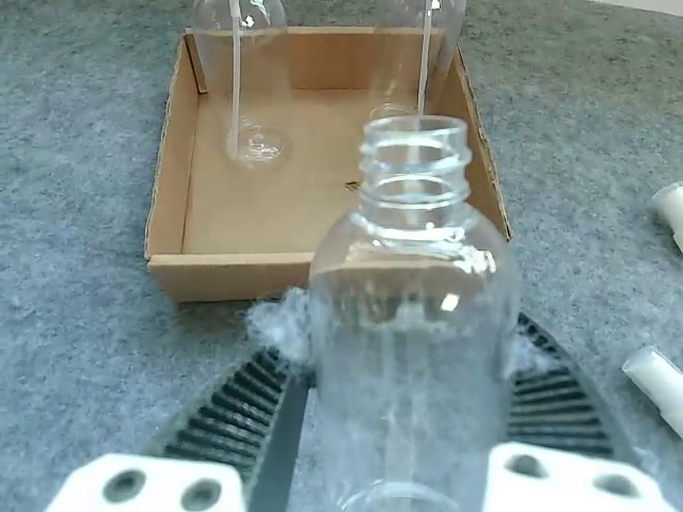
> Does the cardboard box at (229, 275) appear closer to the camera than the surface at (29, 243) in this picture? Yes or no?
yes
